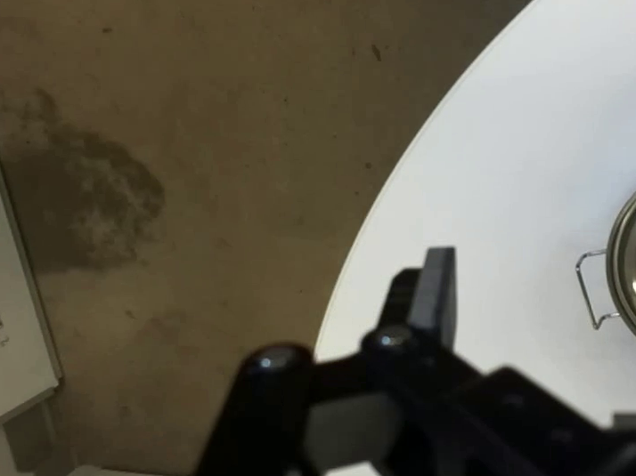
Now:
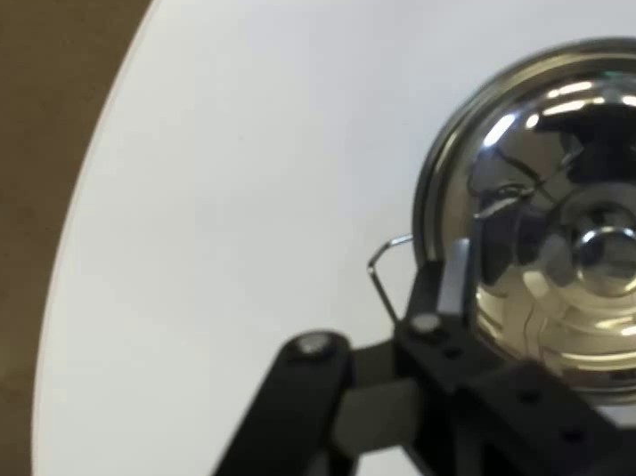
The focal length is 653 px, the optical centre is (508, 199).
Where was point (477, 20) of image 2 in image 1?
out of view
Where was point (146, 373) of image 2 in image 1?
hidden
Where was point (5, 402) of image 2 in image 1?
[161, 337]
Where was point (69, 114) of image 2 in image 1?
[247, 101]
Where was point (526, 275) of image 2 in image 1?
out of view
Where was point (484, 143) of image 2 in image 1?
out of view
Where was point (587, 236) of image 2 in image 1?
out of view
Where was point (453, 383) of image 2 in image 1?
on the gripper
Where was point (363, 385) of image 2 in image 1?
on the gripper
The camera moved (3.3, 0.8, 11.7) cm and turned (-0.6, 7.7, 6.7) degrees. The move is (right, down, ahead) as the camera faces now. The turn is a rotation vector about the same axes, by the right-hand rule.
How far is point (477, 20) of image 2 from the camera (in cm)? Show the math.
Match in image 1: out of view, so can't triangulate
Estimated depth ≈ 19.6 cm
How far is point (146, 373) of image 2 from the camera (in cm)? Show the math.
Match in image 1: hidden, so can't triangulate
Estimated depth ≈ 24.3 cm
